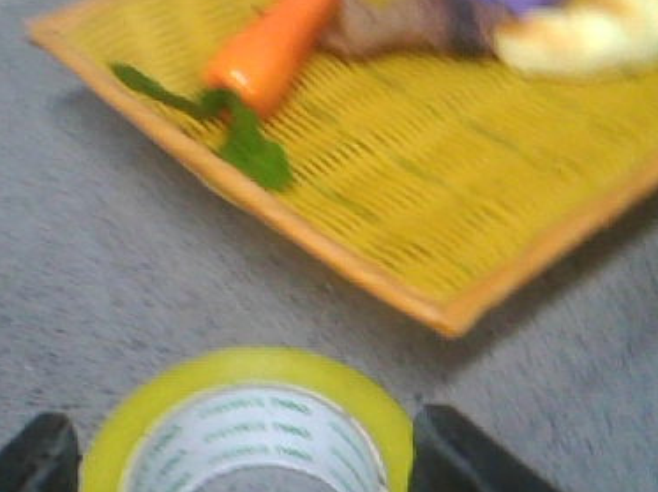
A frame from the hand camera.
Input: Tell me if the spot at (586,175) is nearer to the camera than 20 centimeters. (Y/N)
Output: N.
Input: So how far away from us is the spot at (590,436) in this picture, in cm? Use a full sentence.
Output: In camera coordinates, the spot at (590,436) has a depth of 33.6 centimeters.
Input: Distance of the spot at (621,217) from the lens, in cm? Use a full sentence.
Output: From where the picture was taken, the spot at (621,217) is about 42.1 centimeters away.
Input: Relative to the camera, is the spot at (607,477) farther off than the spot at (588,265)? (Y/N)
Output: N.
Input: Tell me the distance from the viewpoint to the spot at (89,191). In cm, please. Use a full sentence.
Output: From the lens, the spot at (89,191) is about 43.7 centimeters away.
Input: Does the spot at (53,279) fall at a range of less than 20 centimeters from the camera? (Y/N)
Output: N.
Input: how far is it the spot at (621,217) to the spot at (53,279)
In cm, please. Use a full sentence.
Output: Taking depth into account, the spot at (621,217) and the spot at (53,279) are 26.4 centimeters apart.
